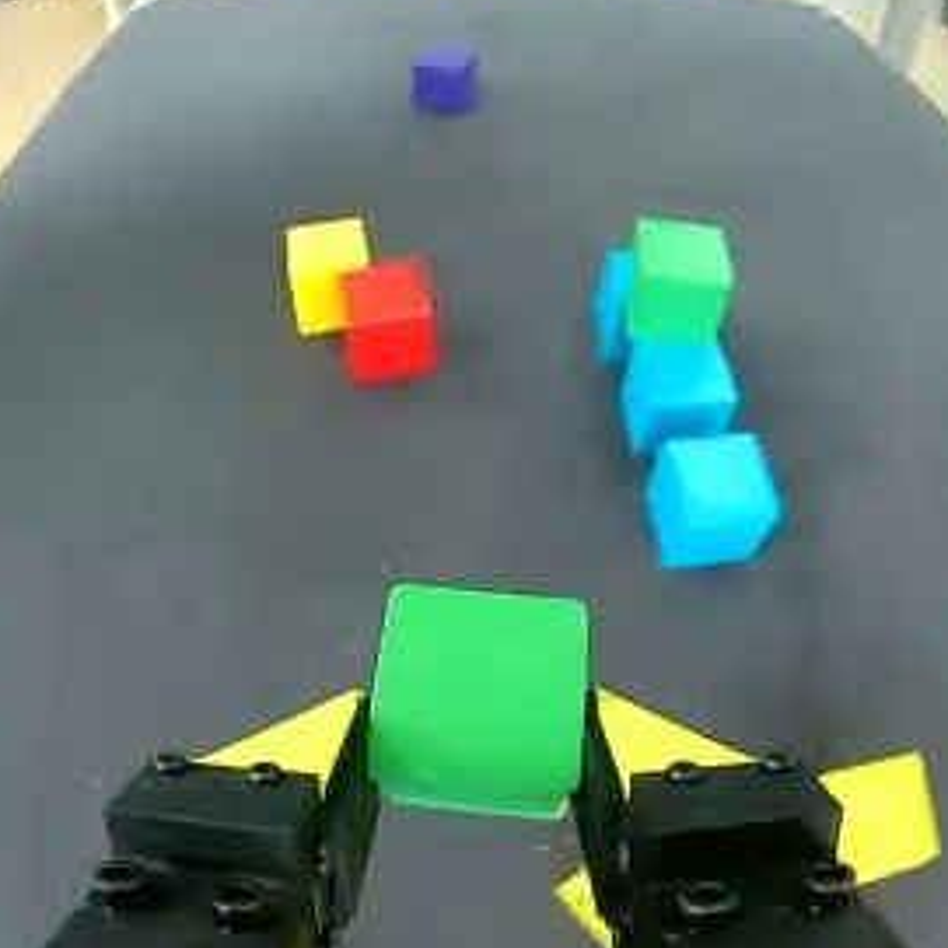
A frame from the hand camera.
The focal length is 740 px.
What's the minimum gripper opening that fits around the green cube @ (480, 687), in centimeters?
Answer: Around 2.9 cm, I'd say.
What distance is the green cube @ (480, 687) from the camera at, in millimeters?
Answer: Roughly 94 mm from the viewpoint.
